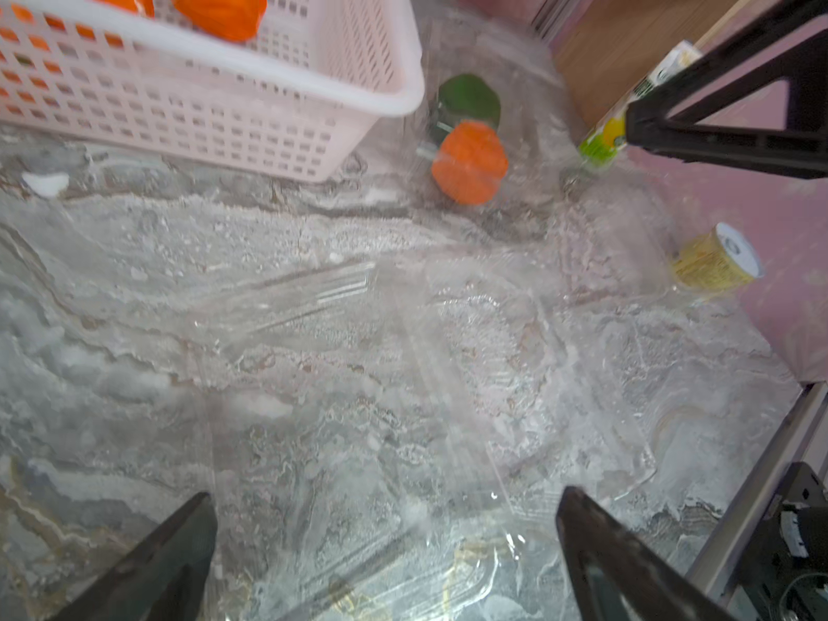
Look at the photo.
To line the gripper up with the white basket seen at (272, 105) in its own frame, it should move 6.5 centimetres left and 9.4 centimetres up.
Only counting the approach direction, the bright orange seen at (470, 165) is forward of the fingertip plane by 25.9 centimetres.
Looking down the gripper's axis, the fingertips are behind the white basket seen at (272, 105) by 16.1 centimetres.
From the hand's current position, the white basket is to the left.
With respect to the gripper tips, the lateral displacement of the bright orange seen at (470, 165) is 7.1 centimetres right.
